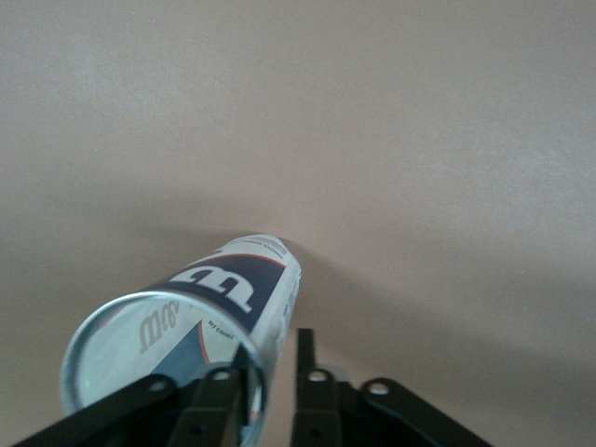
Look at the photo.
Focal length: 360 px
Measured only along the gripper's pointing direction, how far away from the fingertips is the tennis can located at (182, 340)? 47 mm
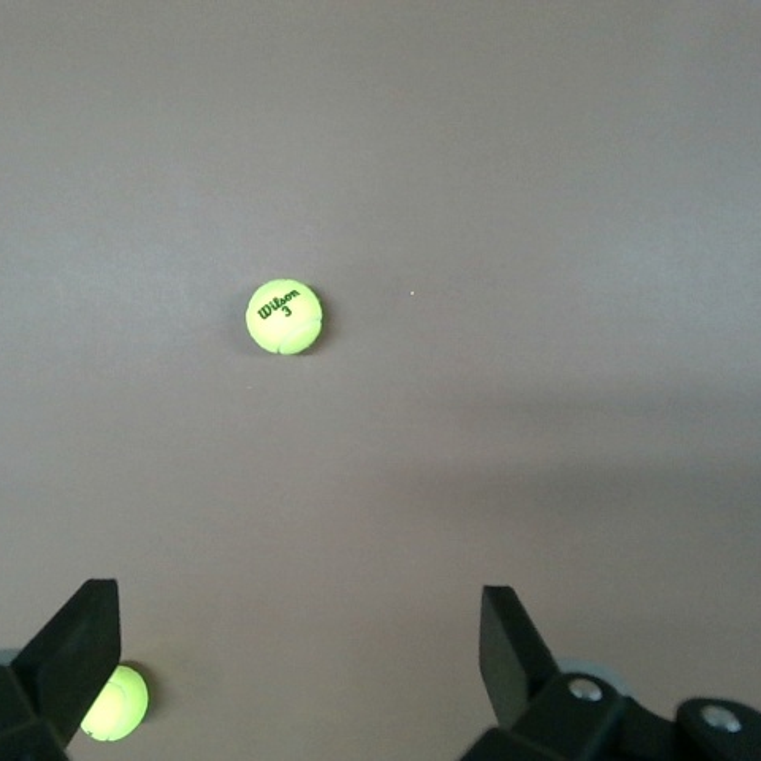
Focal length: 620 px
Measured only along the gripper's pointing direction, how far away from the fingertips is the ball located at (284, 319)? 382 mm
